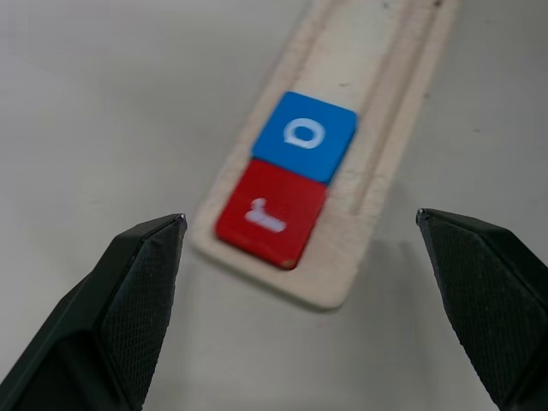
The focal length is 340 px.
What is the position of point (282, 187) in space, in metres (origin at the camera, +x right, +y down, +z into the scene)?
(0.003, -0.007, 0.114)

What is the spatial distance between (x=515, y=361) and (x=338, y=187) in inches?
2.80

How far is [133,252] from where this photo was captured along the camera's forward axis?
6.8 centimetres

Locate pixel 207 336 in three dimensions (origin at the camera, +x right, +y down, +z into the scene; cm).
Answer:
(-2.1, 4.1, 10.6)

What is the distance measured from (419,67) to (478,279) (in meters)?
0.095

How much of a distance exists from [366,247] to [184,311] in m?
0.063

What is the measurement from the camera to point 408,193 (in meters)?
0.115

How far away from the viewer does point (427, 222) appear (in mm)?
95

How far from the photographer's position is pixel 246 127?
0.131 m

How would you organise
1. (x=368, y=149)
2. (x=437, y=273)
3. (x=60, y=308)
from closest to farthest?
(x=60, y=308) → (x=437, y=273) → (x=368, y=149)

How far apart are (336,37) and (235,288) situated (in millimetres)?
112

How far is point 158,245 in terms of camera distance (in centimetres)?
7.9

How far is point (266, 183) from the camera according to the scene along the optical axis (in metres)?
0.115

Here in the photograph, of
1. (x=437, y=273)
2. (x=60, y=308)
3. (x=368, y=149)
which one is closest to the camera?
(x=60, y=308)

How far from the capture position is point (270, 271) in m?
0.110

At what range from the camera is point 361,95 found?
0.429 ft

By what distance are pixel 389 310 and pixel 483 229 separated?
0.039 m

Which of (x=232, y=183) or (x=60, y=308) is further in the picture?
(x=232, y=183)

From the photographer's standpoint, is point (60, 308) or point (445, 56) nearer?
point (60, 308)

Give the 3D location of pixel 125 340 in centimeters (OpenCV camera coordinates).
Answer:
(-2.8, 2.5, 6.3)

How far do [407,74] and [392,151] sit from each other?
0.035 metres

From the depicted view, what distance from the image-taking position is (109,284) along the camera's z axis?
0.202ft

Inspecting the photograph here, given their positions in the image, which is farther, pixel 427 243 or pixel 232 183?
pixel 232 183
